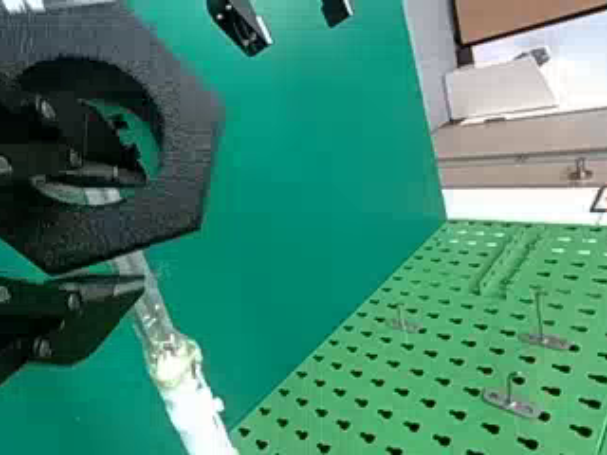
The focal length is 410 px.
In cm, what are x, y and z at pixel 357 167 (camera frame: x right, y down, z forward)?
(12.2, -13.5, 92.4)

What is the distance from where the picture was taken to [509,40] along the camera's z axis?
2.650 meters

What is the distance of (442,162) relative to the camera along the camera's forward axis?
2.072 meters

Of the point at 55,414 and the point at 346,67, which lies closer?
the point at 55,414

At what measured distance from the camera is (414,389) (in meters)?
0.678

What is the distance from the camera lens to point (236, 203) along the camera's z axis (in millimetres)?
718

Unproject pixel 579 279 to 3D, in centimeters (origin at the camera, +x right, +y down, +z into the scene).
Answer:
(54.6, 10.3, 79.2)

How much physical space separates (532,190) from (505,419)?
114.0 centimetres

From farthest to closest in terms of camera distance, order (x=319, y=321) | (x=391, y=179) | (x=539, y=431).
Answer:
(x=391, y=179) → (x=319, y=321) → (x=539, y=431)

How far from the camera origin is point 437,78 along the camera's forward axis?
2714 millimetres

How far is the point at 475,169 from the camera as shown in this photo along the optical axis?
6.036 feet

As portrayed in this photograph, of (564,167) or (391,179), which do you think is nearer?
(391,179)

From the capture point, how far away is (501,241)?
3.295ft

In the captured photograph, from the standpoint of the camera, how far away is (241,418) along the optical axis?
2.429 feet

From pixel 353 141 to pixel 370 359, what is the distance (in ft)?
1.526

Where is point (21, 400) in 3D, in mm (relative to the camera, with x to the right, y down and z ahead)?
(-361, 223, 524)

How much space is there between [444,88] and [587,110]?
0.926 metres

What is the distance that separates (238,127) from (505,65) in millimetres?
2342

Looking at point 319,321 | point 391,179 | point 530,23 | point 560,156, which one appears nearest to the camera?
point 319,321

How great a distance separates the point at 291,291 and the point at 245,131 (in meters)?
0.315

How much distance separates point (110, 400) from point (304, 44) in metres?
0.706

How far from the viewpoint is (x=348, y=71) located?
0.889 m

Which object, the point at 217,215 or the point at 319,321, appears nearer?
the point at 217,215
